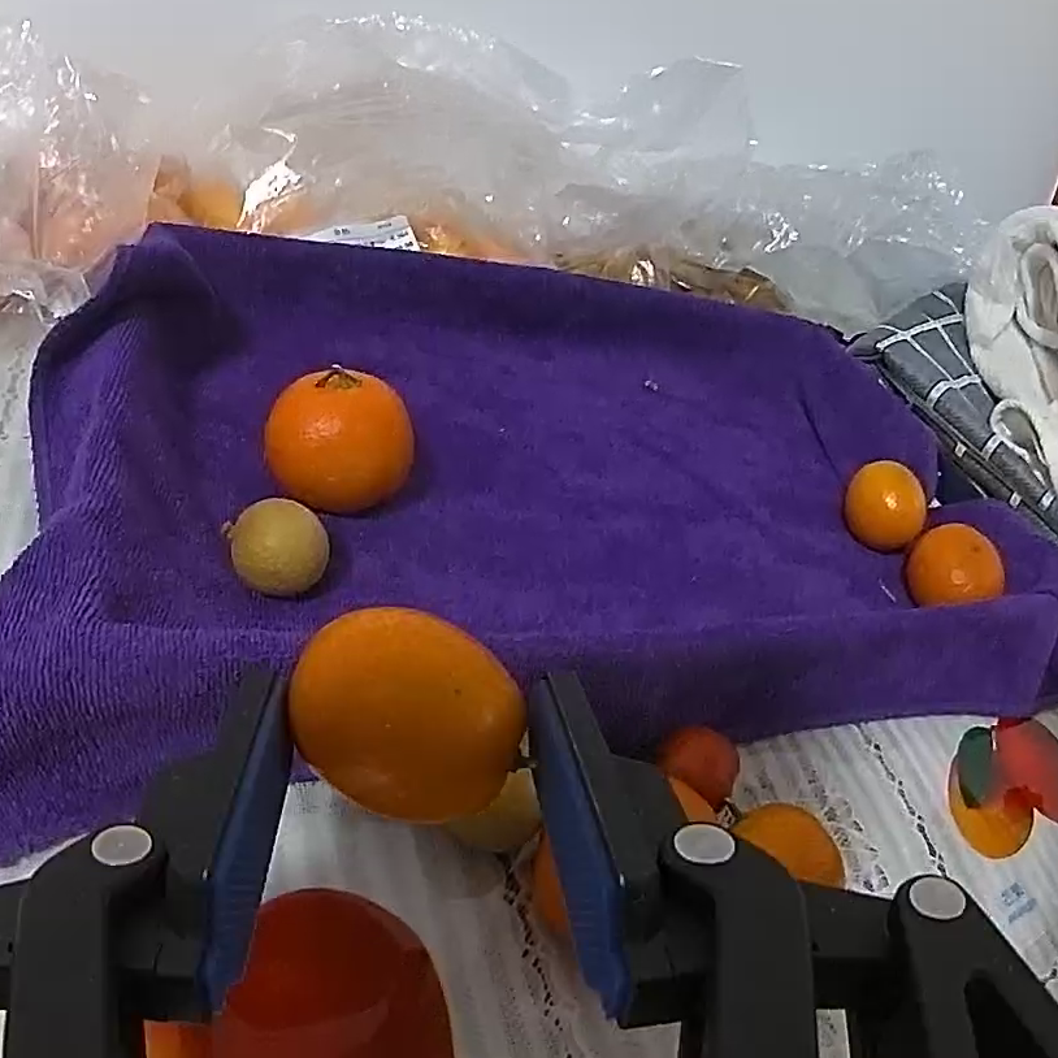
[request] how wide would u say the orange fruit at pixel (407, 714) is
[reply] 3.5 cm.
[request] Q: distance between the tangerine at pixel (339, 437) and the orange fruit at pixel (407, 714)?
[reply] 11.6 cm.
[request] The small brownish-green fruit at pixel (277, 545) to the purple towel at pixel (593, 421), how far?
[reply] 15.9 cm.
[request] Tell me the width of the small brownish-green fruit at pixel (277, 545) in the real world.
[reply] 2.5 cm.
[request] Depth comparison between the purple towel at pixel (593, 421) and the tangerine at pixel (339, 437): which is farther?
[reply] The purple towel.
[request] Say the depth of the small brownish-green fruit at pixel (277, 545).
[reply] 19.0 cm.
